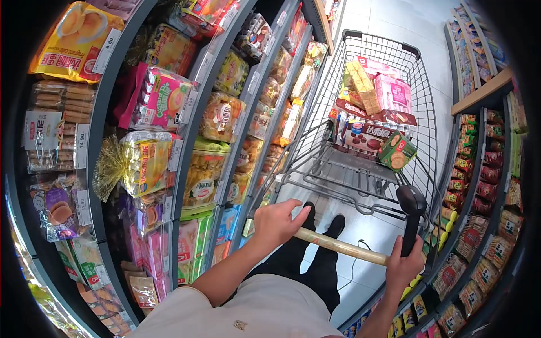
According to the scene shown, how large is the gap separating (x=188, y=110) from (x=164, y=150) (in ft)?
0.44

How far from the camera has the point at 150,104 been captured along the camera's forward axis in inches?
12.57

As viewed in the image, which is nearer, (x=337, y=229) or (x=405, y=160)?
(x=405, y=160)

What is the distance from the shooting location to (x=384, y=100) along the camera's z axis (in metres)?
0.53

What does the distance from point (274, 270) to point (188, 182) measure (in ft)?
1.59

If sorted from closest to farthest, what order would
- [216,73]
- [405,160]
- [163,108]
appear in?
[163,108] → [216,73] → [405,160]

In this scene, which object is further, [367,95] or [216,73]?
[367,95]

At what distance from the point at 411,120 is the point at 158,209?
3.172 ft

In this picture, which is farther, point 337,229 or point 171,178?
point 337,229

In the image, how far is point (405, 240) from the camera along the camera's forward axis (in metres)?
0.26

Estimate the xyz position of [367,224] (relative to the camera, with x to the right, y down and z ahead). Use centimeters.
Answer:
(70.7, 34.9, 108.2)

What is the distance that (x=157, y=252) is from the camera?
0.51m

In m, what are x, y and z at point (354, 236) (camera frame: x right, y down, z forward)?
(0.627, 0.443, 1.123)

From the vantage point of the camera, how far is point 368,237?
109.4 cm

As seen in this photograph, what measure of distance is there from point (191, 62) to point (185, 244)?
75.6 cm

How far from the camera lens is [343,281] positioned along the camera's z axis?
1.17 metres

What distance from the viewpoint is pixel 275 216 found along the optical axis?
0.34 metres

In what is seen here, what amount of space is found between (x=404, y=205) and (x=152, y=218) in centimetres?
67.4

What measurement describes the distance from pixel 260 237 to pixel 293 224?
0.08m

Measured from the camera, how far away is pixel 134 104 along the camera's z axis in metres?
0.29

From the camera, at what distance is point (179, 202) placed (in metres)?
0.53

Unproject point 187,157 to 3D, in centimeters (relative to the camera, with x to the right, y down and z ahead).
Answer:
(-25.9, -6.2, 49.9)

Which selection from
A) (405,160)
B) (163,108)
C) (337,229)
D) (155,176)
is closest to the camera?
(163,108)
